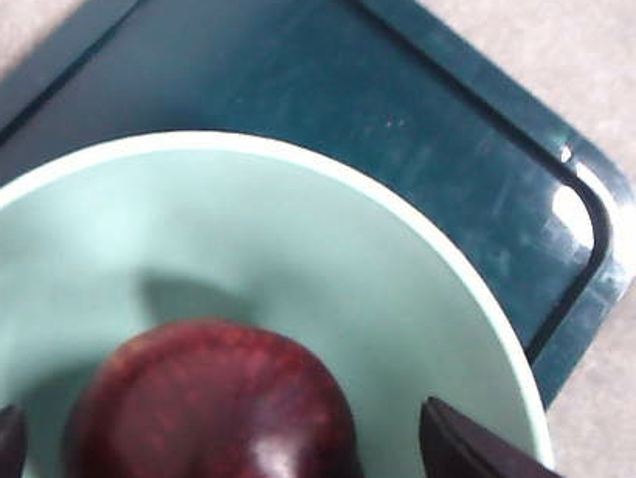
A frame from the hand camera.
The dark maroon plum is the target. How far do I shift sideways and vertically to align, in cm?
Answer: left: 0.3 cm and down: 0.2 cm
